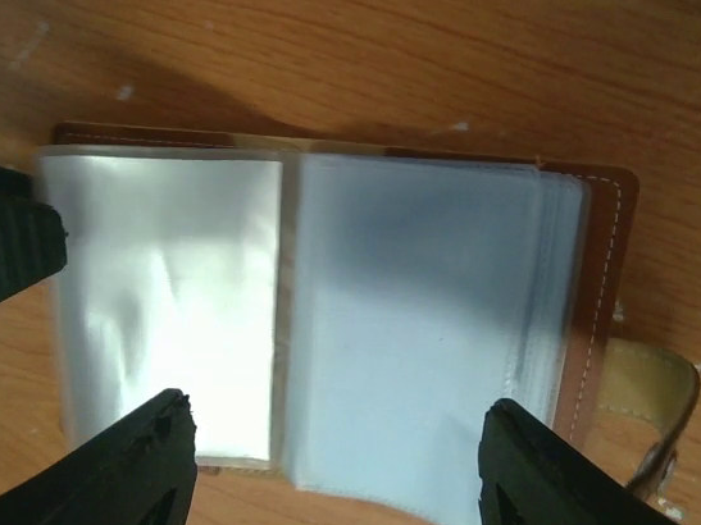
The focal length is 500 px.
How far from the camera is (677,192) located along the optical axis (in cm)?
11.9

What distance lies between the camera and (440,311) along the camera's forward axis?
0.126 metres

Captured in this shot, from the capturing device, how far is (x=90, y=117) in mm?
153

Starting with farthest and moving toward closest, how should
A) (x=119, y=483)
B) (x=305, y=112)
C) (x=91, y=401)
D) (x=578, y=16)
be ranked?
1. (x=91, y=401)
2. (x=305, y=112)
3. (x=578, y=16)
4. (x=119, y=483)

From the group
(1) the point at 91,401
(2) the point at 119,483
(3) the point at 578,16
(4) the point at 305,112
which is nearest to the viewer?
(2) the point at 119,483

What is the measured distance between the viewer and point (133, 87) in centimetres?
14.8

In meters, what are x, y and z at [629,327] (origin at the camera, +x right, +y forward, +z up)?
(0.070, 0.128, -0.016)

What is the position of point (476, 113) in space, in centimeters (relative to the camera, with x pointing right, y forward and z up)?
(3.2, 12.6, 3.8)

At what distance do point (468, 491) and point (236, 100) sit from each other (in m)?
0.124

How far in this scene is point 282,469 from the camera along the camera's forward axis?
0.507 ft

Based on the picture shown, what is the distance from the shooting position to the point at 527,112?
0.123 meters

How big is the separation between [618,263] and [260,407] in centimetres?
10.5

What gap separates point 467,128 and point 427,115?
0.42 inches

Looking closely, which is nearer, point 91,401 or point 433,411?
point 433,411

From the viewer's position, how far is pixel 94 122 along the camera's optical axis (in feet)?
0.503

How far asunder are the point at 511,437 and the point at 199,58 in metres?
0.126

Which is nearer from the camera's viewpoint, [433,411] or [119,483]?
[119,483]

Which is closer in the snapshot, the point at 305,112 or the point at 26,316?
the point at 305,112

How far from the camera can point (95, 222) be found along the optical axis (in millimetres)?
146

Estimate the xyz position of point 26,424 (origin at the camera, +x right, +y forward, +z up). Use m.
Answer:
(-0.124, 0.188, -0.062)

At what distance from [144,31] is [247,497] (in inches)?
5.97

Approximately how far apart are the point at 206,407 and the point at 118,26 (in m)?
0.118

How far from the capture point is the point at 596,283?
125 millimetres
